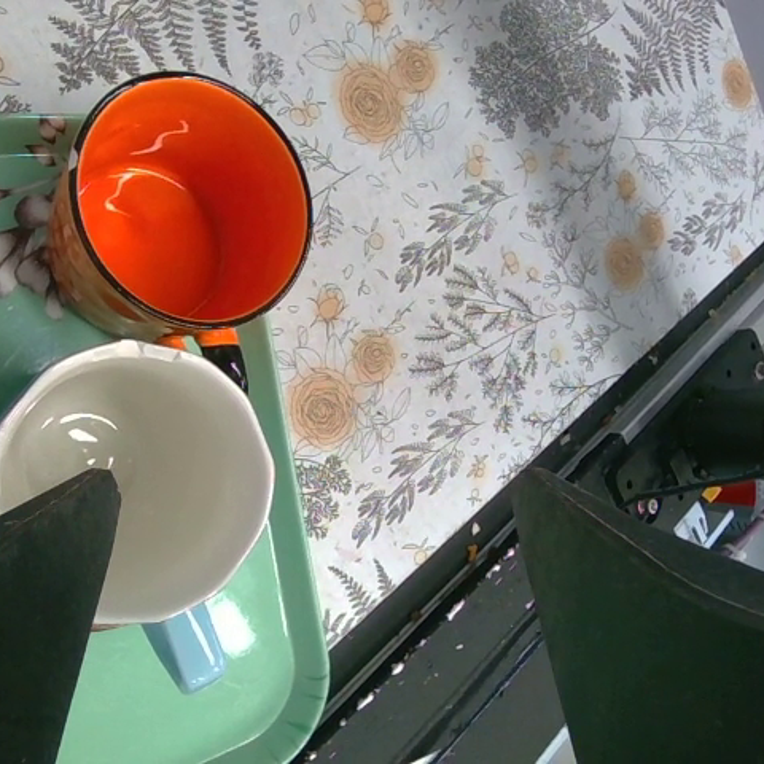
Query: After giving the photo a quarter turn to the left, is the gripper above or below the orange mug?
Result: Above.
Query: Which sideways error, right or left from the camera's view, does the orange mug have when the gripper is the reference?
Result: Left.
